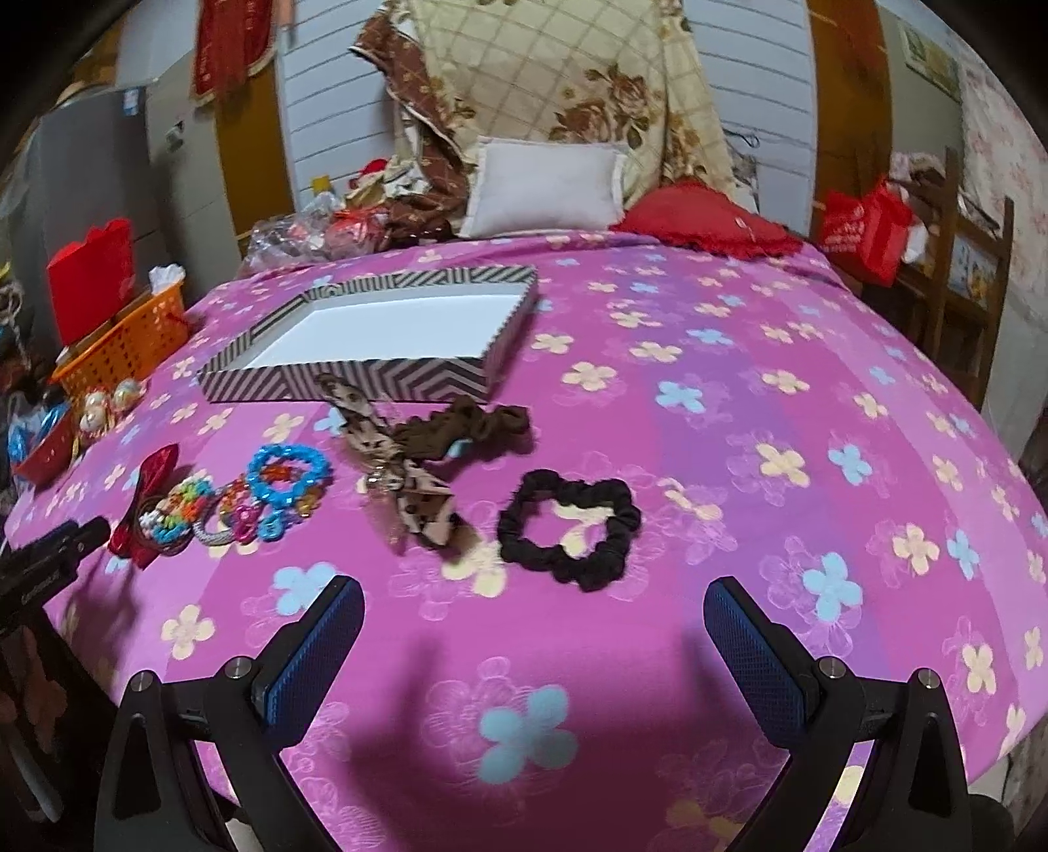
If the black scrunchie at (602, 566) rolls and bumps the brown scrunchie at (427, 439), does the brown scrunchie at (427, 439) get pushed right or left as the camera sees it?
Answer: left
If we keep only the pixel columns to the left of the black scrunchie at (602, 566)'s center, is the brown scrunchie at (427, 439)'s center kept?
Answer: yes
